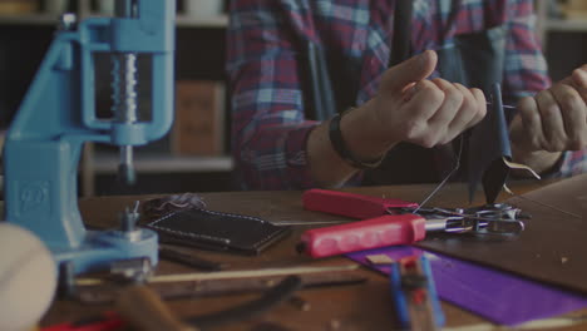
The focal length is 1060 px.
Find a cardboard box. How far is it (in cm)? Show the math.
Position in the image: (198, 118)
Opposite edges: (197, 154), (201, 80)
Apparent size = sqrt((201 - 197)**2 + (154 - 80)**2) = 74 px
Actual size ~ 15.6 cm
Depth = focal length * actual size / apparent size = 1060 * 15.6 / 74 = 223.5 cm
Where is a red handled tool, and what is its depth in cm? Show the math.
Position in the image: (393, 222)
Opposite edges: (302, 235), (521, 222)
Apparent size = sqrt((521 - 302)**2 + (235 - 222)**2) = 219 px
Actual size ~ 19.8 cm
Depth = focal length * actual size / apparent size = 1060 * 19.8 / 219 = 95.8 cm
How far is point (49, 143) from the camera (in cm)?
86.2
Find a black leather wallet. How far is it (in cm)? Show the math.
Position in the image: (217, 231)
Opposite edges: (146, 225), (286, 235)
Apparent size = sqrt((286 - 146)**2 + (235 - 225)**2) = 140 px
Actual size ~ 12.7 cm
Depth = focal length * actual size / apparent size = 1060 * 12.7 / 140 = 96.2 cm
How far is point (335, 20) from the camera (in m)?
1.501
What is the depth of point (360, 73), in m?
1.523
